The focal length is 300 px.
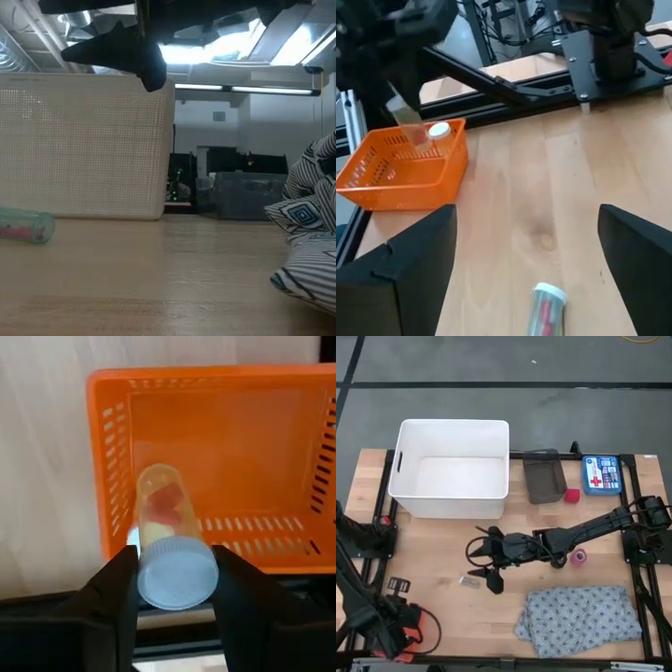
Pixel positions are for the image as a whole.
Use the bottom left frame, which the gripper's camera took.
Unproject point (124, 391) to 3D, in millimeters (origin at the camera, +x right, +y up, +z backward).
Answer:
(-25, 64, -169)

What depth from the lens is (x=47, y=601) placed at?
0.792 ft

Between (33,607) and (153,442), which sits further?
(33,607)

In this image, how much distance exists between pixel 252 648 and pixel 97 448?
10.2cm

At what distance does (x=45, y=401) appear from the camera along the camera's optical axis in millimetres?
189

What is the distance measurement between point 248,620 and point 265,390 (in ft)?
0.54

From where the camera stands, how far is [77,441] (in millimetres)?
201

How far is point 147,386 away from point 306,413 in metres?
0.11

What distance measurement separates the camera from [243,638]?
0.235 feet

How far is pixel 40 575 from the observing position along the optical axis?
0.780 ft

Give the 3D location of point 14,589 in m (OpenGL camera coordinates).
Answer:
(-0.128, -0.071, -0.240)

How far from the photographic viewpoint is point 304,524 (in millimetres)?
222

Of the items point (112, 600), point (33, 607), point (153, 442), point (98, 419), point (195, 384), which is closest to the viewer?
point (112, 600)

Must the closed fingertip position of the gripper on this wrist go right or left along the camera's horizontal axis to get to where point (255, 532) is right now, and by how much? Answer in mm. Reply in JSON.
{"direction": "right", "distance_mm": 60}

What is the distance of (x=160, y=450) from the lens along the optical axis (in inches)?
7.95

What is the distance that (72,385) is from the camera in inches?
7.40

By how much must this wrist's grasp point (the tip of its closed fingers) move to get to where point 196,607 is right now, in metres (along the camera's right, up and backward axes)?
(0.023, -0.065, -0.140)

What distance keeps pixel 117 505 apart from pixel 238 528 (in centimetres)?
9.3

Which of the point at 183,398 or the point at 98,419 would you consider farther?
the point at 183,398

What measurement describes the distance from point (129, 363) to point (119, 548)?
0.12 m

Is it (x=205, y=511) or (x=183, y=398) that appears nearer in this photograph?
(x=183, y=398)

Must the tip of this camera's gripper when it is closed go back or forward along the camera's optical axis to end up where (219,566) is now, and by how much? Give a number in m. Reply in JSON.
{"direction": "back", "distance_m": 0.020}

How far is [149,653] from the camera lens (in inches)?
9.93

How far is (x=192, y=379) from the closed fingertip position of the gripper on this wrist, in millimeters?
84

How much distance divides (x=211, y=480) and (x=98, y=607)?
0.17m

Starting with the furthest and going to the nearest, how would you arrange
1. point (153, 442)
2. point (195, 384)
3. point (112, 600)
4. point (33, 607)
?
point (33, 607) > point (153, 442) > point (195, 384) > point (112, 600)

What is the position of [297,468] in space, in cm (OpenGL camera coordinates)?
(8.9, 2.4, -21.9)
